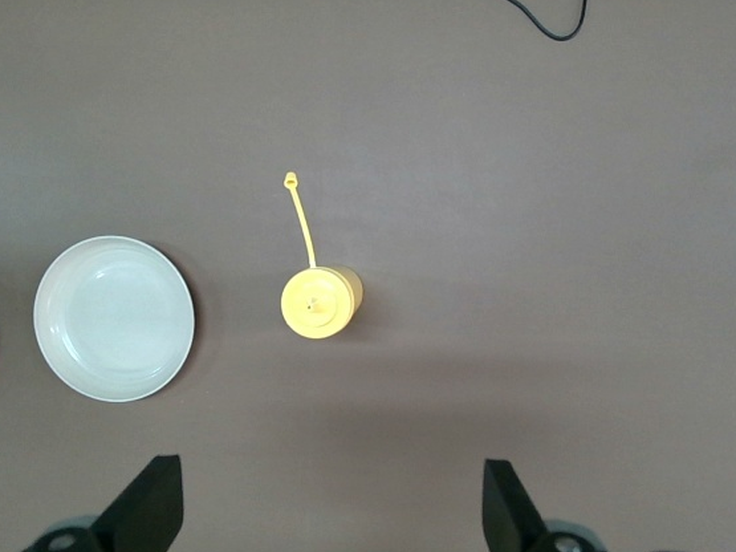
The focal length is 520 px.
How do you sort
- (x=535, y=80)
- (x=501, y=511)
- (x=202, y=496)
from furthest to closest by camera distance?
(x=202, y=496), (x=535, y=80), (x=501, y=511)

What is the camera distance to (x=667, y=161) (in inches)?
22.82

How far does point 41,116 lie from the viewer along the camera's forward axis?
24.72 inches

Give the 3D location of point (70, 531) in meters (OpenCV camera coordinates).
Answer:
(-0.066, 0.056, 0.112)

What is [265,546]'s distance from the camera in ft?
2.06

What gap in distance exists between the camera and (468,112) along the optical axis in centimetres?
59.3

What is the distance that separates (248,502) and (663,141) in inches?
25.60

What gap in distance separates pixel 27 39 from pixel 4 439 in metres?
0.50

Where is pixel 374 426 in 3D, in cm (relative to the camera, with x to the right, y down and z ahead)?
(0.8, 18.1, 61.3)

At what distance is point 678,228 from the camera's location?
1.907 ft

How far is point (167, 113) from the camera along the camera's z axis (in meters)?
0.62

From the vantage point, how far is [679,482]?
0.59 meters

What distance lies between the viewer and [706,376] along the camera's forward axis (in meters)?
0.58

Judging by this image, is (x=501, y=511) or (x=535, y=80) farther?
(x=535, y=80)

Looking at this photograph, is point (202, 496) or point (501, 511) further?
point (202, 496)

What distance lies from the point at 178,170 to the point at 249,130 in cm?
9.9

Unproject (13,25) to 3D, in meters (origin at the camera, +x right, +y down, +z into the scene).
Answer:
(-0.431, -0.304, 0.626)

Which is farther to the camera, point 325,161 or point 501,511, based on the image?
point 325,161

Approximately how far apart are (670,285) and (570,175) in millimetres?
171

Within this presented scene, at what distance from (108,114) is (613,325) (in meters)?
0.65

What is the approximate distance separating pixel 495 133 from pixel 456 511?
1.474 ft

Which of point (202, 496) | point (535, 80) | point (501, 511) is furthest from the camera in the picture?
point (202, 496)

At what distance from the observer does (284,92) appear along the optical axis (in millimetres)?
607
